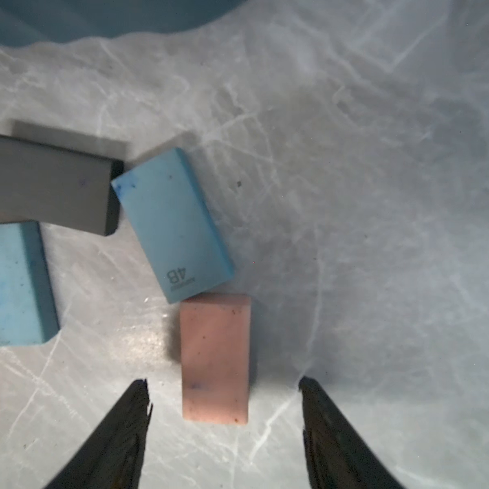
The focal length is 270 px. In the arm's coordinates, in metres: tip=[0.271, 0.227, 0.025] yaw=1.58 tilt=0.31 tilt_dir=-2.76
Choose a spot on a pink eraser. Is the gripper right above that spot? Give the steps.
Pink eraser: pixel (214, 360)
Spot straight below the gripper: (228, 387)
Offset right in the picture ≈ -0.005 m
Offset up in the picture ≈ 0.009 m
Picture right, in the arm's axes = (cos(yaw), sin(yaw)) = (cos(1.58), sin(1.58)) = (-0.009, 1.000)
Picture up, in the arm's axes = (-sin(yaw), cos(yaw)) = (-1.000, -0.009)
Move = offset right × picture right + offset up × picture up = -0.005 × (-0.009, 1.000) + 0.009 × (-1.000, -0.009) = (-0.009, -0.005) m
New position = tip + move = (0.271, 0.227) + (-0.009, -0.005) = (0.262, 0.222) m
Distance to move = √((-0.009)² + (-0.005)²) = 0.010 m
Lined up (within 0.02 m)? 0.010 < 0.02, so yes
